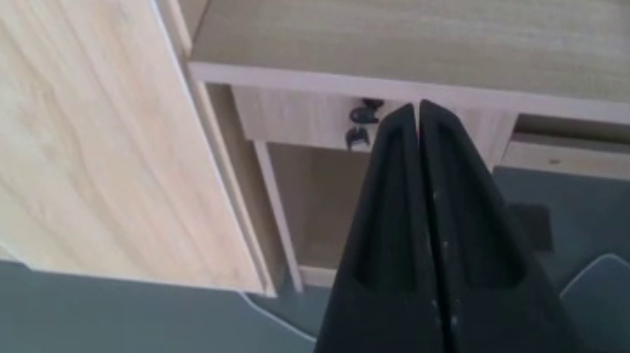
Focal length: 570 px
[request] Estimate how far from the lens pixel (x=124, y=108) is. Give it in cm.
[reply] 55.9 cm
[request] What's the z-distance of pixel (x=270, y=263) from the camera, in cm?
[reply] 93.2 cm
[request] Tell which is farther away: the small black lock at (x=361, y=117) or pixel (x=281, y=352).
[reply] Pixel (x=281, y=352)
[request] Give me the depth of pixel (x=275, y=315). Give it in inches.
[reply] 41.5 in
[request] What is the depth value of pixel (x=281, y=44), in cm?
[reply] 49.2 cm
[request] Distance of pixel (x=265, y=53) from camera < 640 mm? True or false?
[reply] True
